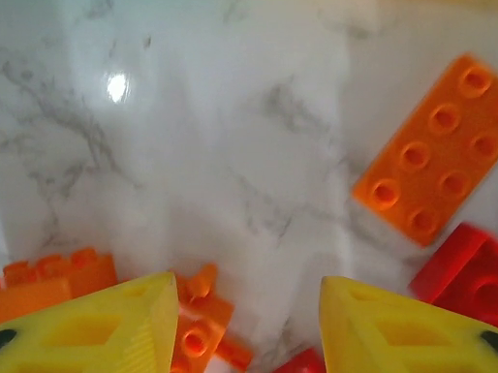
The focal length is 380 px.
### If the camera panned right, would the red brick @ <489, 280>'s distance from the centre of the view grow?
No

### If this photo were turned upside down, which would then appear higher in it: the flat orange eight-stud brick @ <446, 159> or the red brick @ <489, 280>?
The red brick

